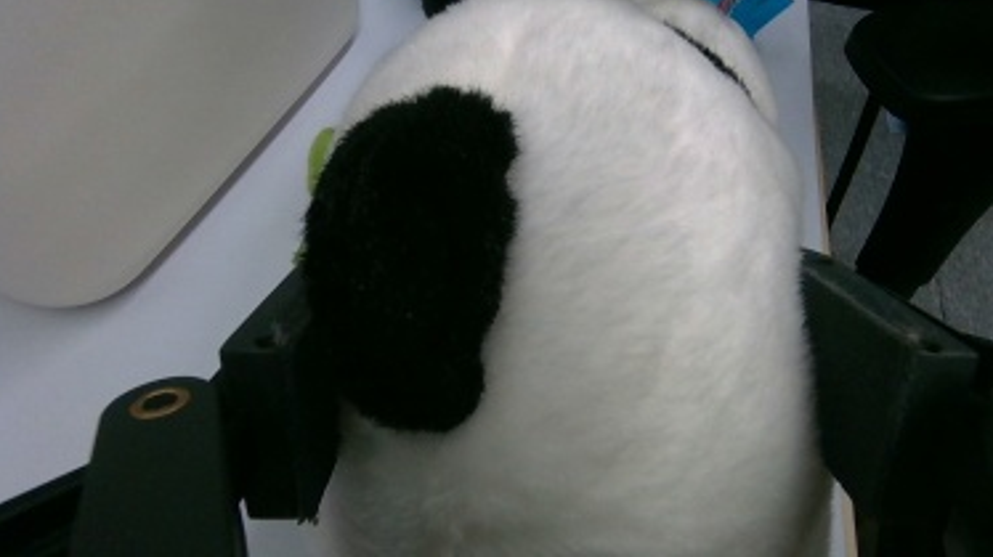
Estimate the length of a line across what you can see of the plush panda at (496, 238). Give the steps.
Physical size ≈ 6.9 cm
Endpoints: (304, 238), (797, 238)
Apparent size = 797 − 304 = 493 px
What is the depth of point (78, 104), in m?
0.197
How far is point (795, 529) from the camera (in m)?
0.078
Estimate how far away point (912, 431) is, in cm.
6.5
